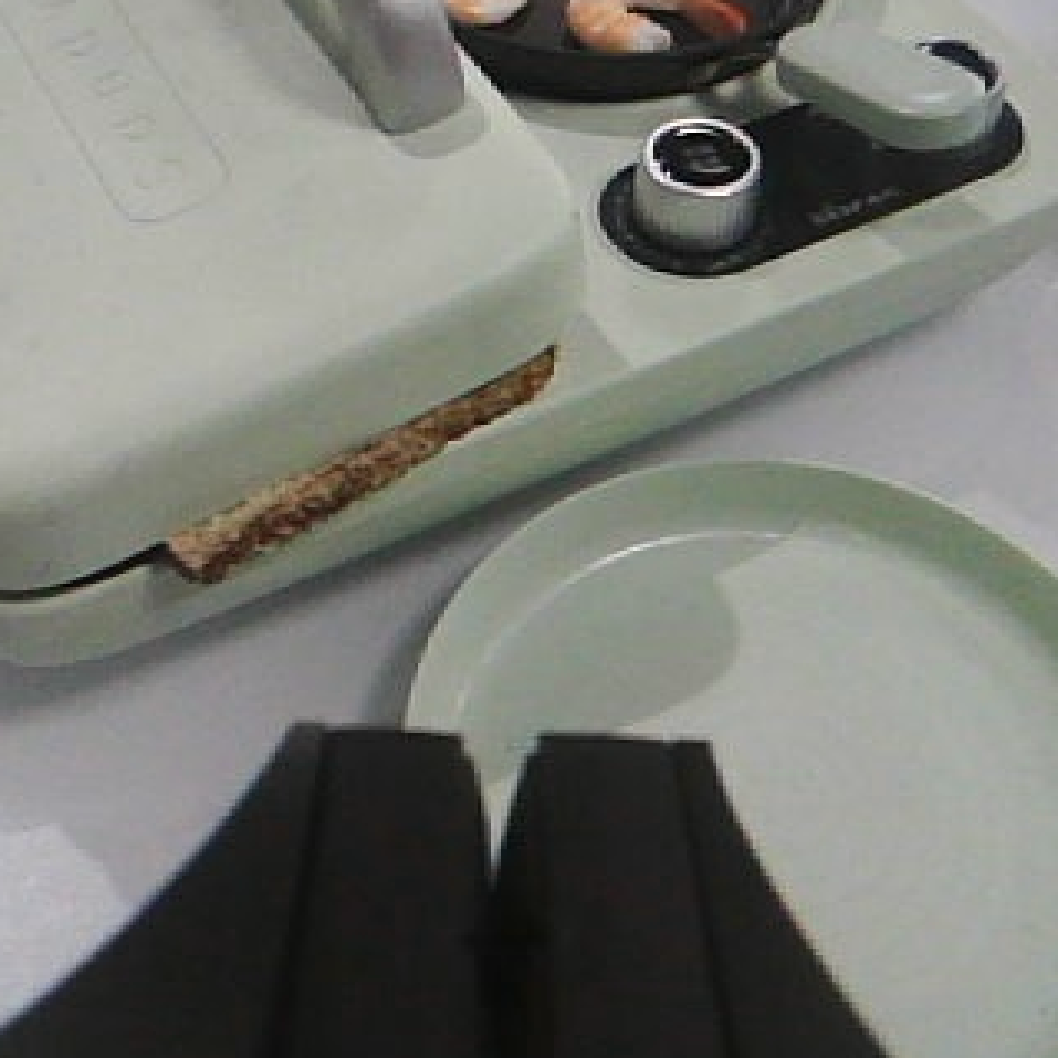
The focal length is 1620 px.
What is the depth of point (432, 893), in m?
0.09
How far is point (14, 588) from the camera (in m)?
0.35
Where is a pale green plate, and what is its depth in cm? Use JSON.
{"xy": [946, 757], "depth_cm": 40.4}
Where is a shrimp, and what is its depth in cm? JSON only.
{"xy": [608, 24], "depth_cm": 49.3}
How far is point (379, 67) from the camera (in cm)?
37.1
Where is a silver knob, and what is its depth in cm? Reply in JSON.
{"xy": [694, 177], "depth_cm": 43.1}
